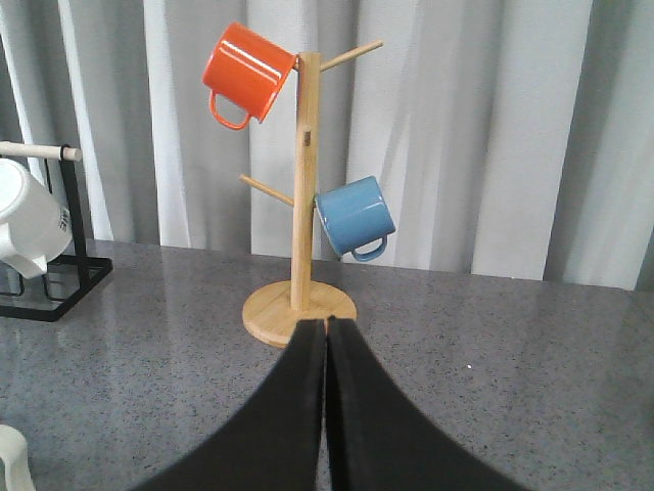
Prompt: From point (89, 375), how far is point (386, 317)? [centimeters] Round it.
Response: 32 cm

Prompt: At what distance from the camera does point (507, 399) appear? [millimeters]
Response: 470 mm

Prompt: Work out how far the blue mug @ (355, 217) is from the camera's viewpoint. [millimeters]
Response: 504 mm

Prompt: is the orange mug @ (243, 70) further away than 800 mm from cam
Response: no

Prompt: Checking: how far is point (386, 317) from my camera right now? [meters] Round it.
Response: 0.59 m

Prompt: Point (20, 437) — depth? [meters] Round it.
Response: 0.30 m

